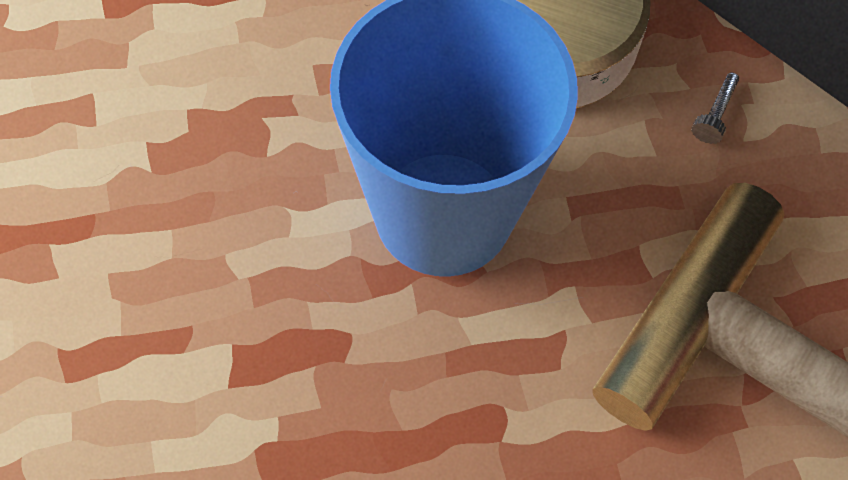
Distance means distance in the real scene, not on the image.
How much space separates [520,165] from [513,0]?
0.245 ft

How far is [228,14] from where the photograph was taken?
485 mm

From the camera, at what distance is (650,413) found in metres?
0.383

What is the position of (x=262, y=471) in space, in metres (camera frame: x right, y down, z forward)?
(-0.063, 0.090, 0.394)

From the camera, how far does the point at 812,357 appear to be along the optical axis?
0.391 metres

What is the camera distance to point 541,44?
1.204 ft

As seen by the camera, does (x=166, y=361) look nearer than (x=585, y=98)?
Yes

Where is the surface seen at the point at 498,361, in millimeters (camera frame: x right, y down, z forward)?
(30, 50, 414)

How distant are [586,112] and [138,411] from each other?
0.235m

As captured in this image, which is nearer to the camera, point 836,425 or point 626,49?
point 836,425

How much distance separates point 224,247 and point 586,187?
160mm

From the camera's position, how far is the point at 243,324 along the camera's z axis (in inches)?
16.51

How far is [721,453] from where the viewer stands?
0.400 metres

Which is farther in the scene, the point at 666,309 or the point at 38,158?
the point at 38,158

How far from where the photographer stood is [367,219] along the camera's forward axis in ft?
1.445

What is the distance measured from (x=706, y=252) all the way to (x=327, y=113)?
0.585ft

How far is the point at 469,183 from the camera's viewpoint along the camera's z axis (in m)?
0.444
